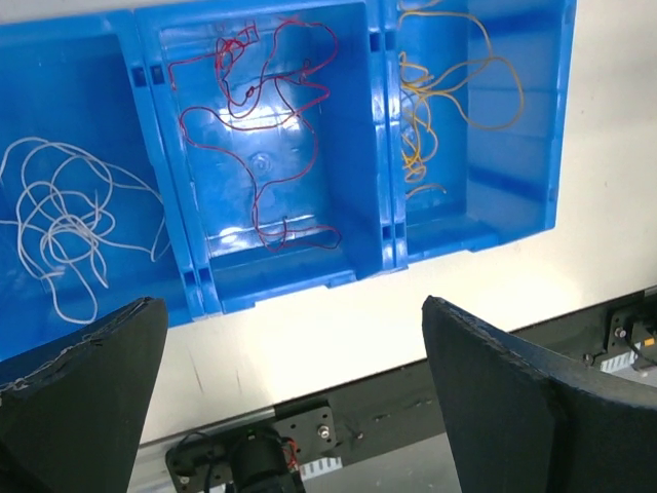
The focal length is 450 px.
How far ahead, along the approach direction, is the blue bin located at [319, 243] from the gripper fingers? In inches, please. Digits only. 8.2
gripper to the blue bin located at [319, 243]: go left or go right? right
